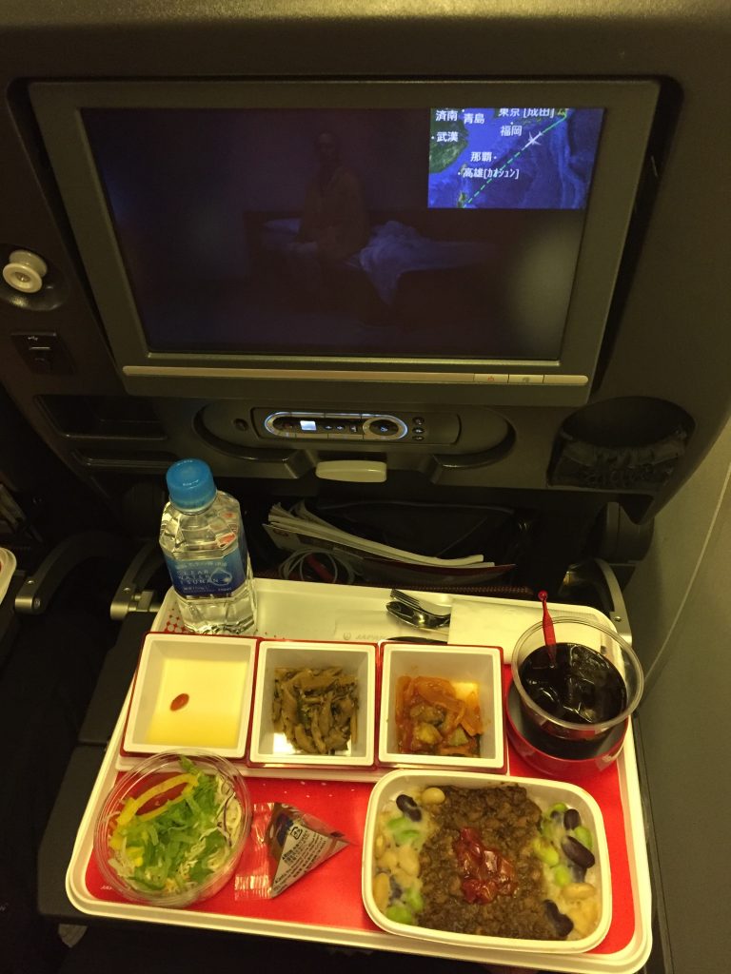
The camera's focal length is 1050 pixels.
Q1. Not the length, the width: how wide is the plastic cup of dark soda at (x=576, y=678)?
A1. 8 centimeters.

Q2. With the gripper opened to 4 centimeters, will the plastic water bottle at (x=207, y=552) fit between the fingers? (yes/no)
A2. No.

Q3. For a two-finger grasp, how wide is the dressing packet at (x=283, y=849)?
A3. 7 centimeters.

Q4. The white rectangular food container at (x=487, y=781): how long?
A4. 15 centimeters.

Q5. The minced meat dish at (x=509, y=859) — how wide is it in reality?
A5. 7 centimeters.

